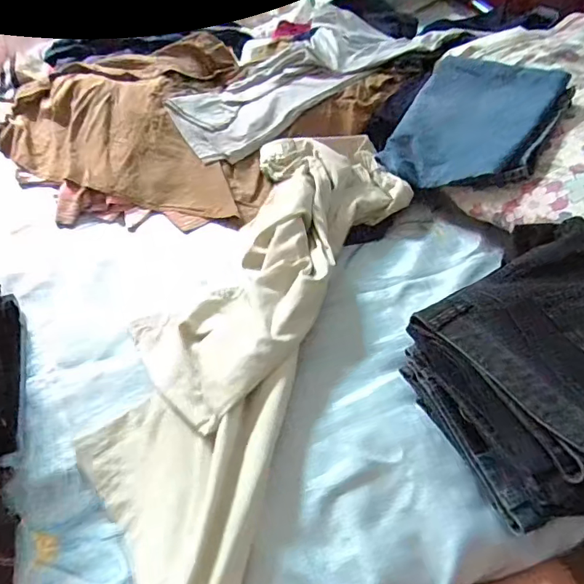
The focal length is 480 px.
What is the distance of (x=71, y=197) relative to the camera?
2.523 ft

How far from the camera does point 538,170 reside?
687 mm

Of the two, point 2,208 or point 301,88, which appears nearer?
point 2,208

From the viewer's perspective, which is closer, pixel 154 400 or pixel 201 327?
pixel 154 400

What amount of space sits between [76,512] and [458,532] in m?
0.384

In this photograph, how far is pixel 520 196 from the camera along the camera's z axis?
68.6 cm

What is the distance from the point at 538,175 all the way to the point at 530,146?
42 mm

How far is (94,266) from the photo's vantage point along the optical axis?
716 millimetres

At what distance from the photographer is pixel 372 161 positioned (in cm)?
81.8

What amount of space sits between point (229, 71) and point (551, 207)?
26.58 inches

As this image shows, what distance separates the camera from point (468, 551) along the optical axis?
487 millimetres

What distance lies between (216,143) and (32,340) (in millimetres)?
451

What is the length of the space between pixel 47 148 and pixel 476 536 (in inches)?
34.92

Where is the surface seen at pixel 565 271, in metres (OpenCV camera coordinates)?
(0.314, -0.023, 0.554)

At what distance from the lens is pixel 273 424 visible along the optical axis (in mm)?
522

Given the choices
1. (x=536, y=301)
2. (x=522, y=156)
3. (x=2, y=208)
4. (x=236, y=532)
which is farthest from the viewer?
(x=2, y=208)

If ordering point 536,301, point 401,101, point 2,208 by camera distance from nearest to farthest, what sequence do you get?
point 536,301, point 2,208, point 401,101

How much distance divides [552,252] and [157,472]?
1.676 ft

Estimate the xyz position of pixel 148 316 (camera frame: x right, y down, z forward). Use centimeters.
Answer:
(-19.0, 3.2, 64.1)

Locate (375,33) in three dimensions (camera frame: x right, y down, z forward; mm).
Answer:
(172, -537, 1004)

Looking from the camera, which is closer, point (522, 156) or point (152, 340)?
point (152, 340)

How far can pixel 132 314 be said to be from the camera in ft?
2.125

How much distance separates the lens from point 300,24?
1150 millimetres
